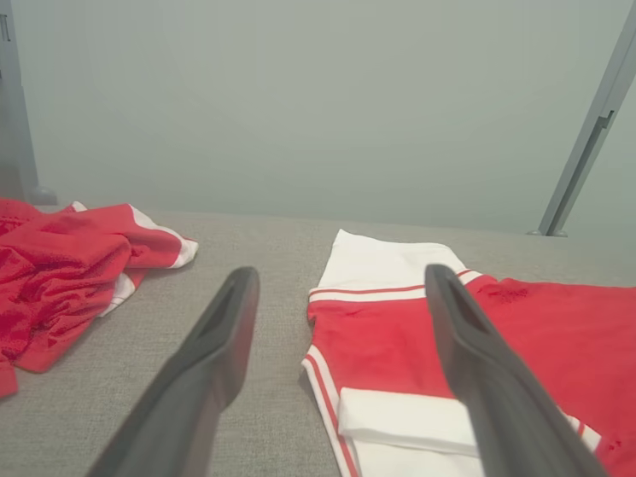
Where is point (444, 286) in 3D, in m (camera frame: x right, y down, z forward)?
(0.029, 0.011, 0.093)

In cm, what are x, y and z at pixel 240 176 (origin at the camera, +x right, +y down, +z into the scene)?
(-13.6, -10.9, 76.0)

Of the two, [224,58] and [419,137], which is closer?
[224,58]

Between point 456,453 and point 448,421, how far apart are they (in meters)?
0.016

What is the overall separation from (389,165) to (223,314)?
2.363ft

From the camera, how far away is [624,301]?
1.237 feet

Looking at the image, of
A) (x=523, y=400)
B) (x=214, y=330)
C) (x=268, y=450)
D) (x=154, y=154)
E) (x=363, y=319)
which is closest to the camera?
(x=523, y=400)

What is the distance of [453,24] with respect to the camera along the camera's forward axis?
2.194 ft

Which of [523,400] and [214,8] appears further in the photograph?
[214,8]

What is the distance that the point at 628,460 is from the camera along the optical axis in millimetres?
220

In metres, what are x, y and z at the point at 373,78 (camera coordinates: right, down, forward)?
(0.093, -0.265, 0.699)

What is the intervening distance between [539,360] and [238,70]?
59.4 cm

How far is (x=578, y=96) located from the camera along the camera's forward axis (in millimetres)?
743

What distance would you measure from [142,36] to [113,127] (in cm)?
15.2

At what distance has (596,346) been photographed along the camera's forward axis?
1.025ft

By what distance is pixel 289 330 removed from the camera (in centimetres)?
29.3

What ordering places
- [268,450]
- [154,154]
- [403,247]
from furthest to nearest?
[154,154] → [403,247] → [268,450]

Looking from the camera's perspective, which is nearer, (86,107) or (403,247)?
(403,247)

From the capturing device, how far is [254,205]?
0.785 m

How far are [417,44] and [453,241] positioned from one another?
15.19 inches

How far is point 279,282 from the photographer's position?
1.126ft

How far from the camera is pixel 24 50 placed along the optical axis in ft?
2.078

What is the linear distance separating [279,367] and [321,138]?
0.543 metres
